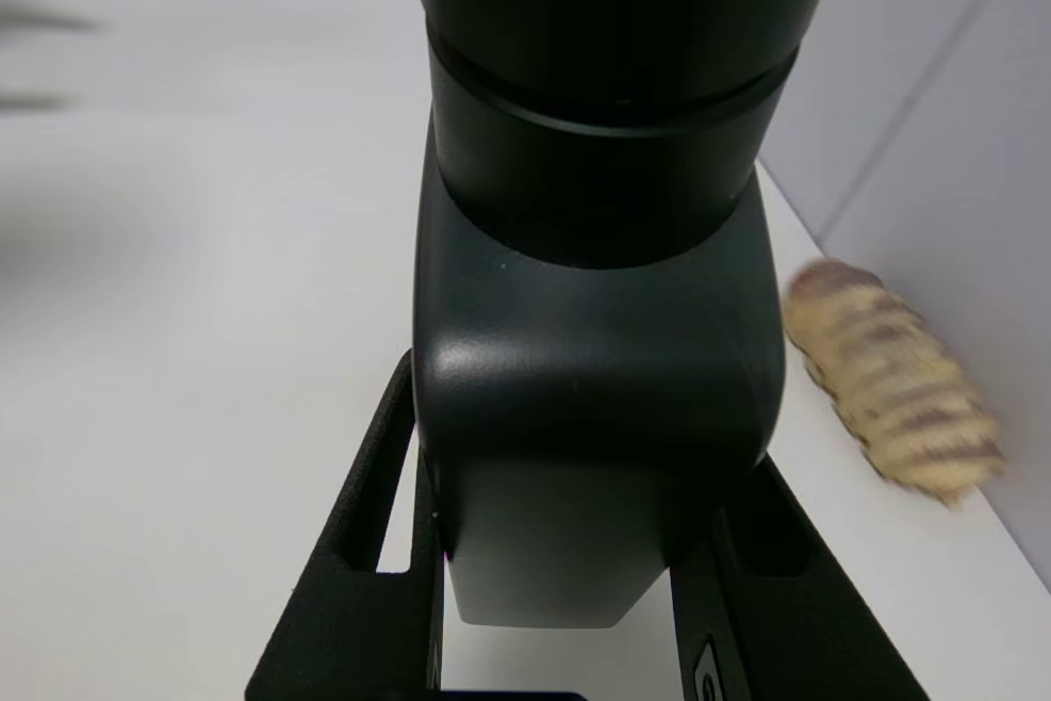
**Could you tell me how long the striped bread roll is in the real world? Tell me briefly.**
The overall length of the striped bread roll works out to 16.2 cm.

